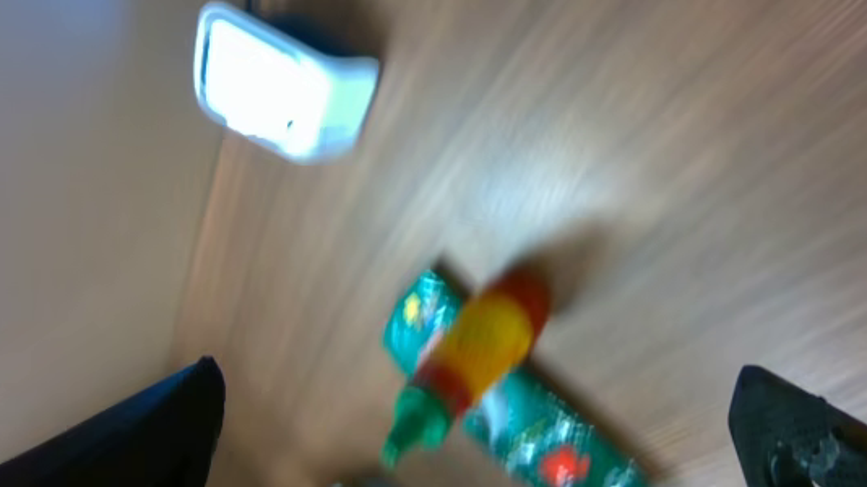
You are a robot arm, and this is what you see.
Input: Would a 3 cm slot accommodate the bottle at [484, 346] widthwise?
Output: No.
